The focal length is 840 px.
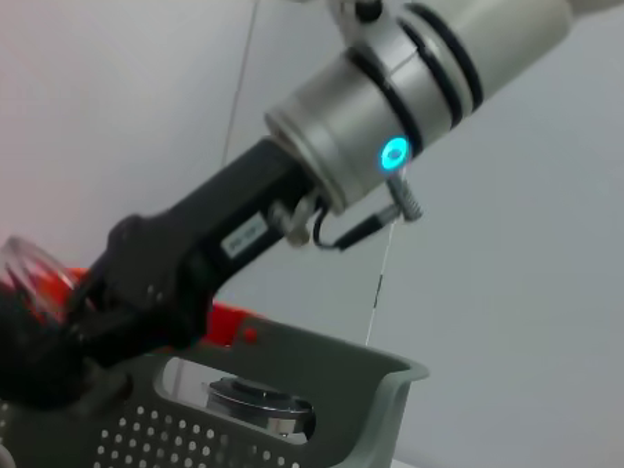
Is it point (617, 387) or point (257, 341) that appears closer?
point (257, 341)

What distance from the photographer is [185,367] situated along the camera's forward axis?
2.291ft

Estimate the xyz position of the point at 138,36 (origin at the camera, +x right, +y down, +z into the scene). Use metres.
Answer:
(-0.118, -0.135, 0.583)

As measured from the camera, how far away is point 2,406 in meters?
0.497

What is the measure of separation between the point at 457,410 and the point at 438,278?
158 millimetres

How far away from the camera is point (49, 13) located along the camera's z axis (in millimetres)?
516

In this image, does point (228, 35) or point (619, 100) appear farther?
point (619, 100)

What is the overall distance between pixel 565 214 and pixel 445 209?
5.59 inches

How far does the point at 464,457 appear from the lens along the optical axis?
38.06 inches

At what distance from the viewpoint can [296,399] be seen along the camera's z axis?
648 millimetres

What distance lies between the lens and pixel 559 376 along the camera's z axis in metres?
0.926

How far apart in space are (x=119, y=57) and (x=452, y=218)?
1.758 feet

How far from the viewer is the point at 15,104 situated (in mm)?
507

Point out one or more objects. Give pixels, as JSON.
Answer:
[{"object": "teacup", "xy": [4, 330]}]

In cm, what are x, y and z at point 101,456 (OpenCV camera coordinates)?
(-12.8, 13.6, 51.7)

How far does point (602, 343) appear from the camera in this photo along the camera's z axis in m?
0.909

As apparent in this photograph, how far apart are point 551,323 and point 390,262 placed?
0.690 ft
